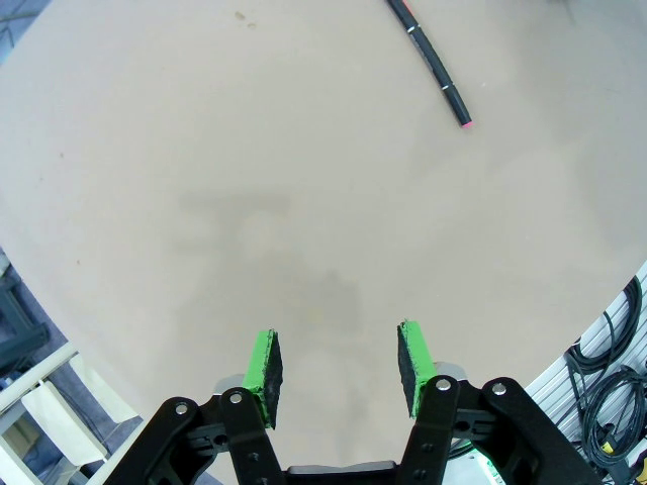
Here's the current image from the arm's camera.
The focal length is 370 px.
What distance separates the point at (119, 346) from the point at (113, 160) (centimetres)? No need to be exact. About 17 centimetres.
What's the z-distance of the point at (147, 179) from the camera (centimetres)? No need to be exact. About 26 centimetres.
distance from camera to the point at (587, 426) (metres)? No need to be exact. About 0.48 metres.
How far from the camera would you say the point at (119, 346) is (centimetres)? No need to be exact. About 29 centimetres.
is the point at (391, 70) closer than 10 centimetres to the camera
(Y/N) N.
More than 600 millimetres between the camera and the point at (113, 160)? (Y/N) N.
